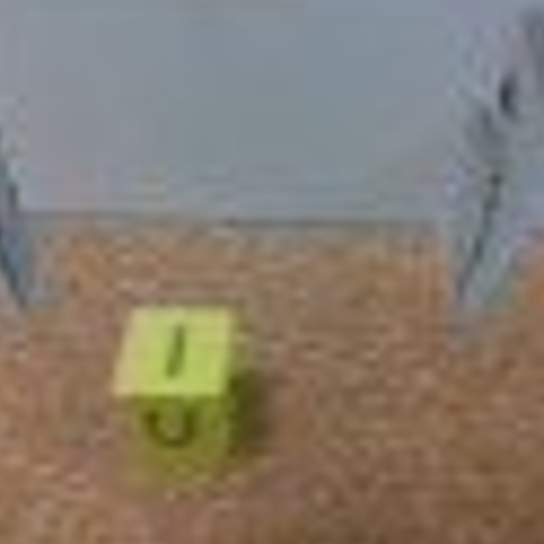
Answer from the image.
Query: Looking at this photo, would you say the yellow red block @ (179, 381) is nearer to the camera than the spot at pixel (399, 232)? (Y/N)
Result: Y
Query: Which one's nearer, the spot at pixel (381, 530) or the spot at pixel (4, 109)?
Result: spot at pixel (381, 530)
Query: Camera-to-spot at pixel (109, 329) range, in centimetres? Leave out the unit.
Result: 34.6
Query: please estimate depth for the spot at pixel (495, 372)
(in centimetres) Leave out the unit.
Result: 33.1
